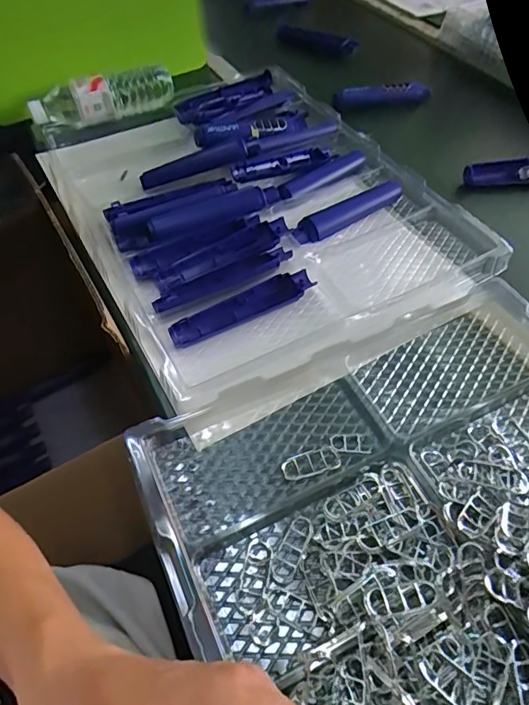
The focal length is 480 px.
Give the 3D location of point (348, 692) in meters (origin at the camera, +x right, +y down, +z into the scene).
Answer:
(0.055, 0.224, 0.315)

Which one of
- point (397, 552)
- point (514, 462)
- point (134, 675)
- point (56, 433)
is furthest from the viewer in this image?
point (56, 433)

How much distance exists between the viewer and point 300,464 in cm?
42.1

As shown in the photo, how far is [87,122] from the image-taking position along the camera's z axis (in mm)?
743

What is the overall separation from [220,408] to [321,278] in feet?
0.666

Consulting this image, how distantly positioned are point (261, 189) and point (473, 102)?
729 millimetres

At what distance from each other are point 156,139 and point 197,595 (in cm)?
63.5

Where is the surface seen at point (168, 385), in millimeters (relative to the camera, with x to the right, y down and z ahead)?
(-90, 31, 449)

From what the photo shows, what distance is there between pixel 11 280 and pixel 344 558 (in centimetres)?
57.9

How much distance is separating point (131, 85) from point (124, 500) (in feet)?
2.065

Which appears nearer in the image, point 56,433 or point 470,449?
point 470,449

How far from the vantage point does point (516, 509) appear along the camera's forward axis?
376 mm

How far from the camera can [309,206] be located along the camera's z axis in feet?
2.099

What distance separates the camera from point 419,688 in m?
0.315

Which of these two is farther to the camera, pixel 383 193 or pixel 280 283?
pixel 383 193

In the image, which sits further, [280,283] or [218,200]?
[218,200]

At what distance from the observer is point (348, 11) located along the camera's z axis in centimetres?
114.3

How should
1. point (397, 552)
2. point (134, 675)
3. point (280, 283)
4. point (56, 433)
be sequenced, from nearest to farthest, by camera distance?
point (134, 675) → point (397, 552) → point (280, 283) → point (56, 433)

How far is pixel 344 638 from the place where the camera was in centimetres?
32.4

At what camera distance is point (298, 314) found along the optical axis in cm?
52.8

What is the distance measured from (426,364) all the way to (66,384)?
2.204ft

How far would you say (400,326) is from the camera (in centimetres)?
49.9

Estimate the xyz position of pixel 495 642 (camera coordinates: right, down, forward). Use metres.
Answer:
(0.161, 0.203, 0.335)
